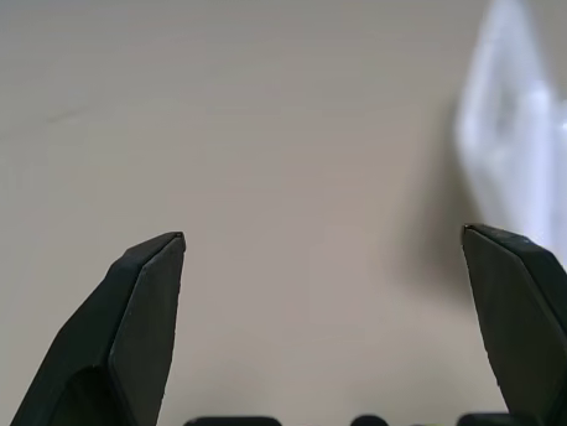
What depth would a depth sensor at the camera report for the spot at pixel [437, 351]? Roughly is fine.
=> Close to 20 centimeters.
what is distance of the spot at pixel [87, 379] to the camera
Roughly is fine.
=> It's 8 centimeters away.
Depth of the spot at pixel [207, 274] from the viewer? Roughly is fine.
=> That's 25 centimeters.
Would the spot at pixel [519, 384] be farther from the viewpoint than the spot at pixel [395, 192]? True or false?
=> false
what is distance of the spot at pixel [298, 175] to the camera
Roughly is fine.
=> It's 32 centimeters away.
